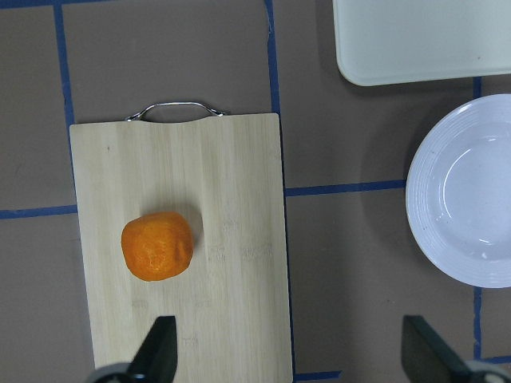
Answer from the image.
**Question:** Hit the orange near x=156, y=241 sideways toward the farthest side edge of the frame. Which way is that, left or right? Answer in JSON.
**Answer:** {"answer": "right"}

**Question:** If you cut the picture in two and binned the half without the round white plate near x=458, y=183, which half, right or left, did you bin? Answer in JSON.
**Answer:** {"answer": "left"}

